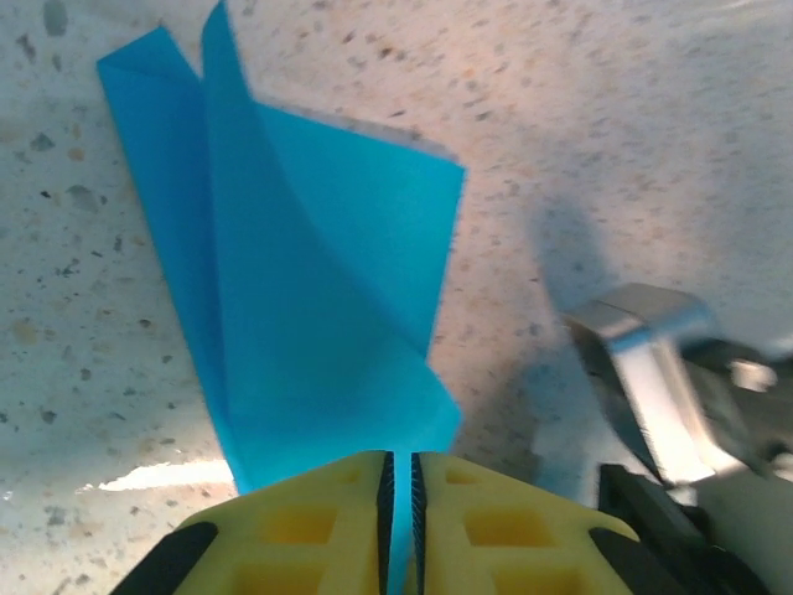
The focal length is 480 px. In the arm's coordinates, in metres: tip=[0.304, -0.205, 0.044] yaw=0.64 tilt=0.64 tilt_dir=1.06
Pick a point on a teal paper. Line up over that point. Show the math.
Teal paper: pixel (301, 232)
Spot straight below the gripper: (331, 411)
Offset right in the picture: about -0.005 m
Offset up in the picture: about 0.045 m
Picture right, in the arm's axes = (cos(yaw), sin(yaw)) = (cos(0.64), sin(0.64)) = (0.802, 0.597)
Picture up, in the arm's axes = (-sin(yaw), cos(yaw)) = (-0.597, 0.802)
Move = offset right * picture right + offset up * picture up = -0.005 * (0.802, 0.597) + 0.045 * (-0.597, 0.802) = (-0.031, 0.033) m
Target = tip + move = (0.304, -0.205) + (-0.031, 0.033) = (0.273, -0.172) m
Length of the move = sqrt((-0.031)^2 + 0.033^2) = 0.045 m
Lined up already (within 0.02 m)? 0.045 >= 0.02, so no
